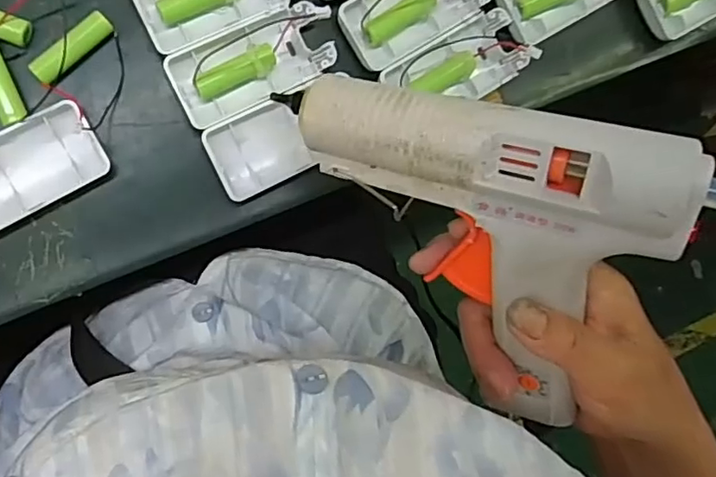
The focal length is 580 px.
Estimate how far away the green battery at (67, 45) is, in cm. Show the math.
Edge pixels: (35, 77), (107, 18)
Actual size ≈ 5.2 cm
Size in pixels = √((107 − 35)² + (77 − 18)²) = 93 px
Depth = focal length × actual size ÷ size in pixels = 580 × 5.2 ÷ 93 = 32.4 cm
